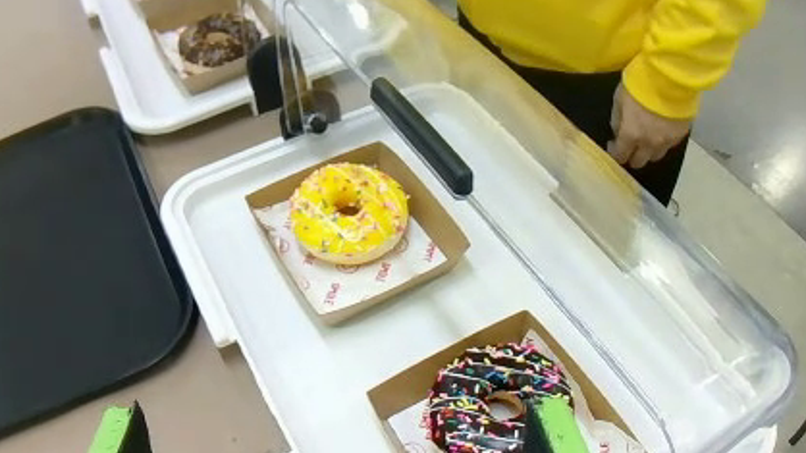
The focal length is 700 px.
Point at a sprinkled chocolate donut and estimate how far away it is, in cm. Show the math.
Position in the image: (218, 39)
Opposite edges: (180, 55), (255, 25)
Span in the image = sqrt((255 - 180)^2 + (55 - 25)^2) = 81 px
True span ≈ 8.9 cm
Depth = focal length * true span / span in the image = 700 * 8.9 / 81 = 76.9 cm
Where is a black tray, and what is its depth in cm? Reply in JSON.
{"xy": [43, 288], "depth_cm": 55.2}
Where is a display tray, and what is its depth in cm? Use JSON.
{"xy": [317, 371], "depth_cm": 48.5}
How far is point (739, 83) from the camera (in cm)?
198.7
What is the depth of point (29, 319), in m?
0.530
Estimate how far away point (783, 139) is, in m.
1.787
